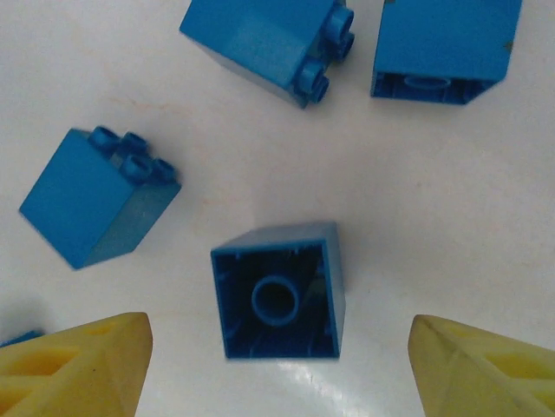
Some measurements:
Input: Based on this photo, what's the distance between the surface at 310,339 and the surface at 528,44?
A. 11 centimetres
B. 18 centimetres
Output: A
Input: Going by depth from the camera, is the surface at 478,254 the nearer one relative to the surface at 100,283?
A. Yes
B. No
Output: A
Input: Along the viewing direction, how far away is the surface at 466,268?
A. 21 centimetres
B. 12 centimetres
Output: B
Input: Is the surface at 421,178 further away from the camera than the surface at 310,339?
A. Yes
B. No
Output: A
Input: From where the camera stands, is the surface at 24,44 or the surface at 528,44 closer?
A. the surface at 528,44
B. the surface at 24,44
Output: A
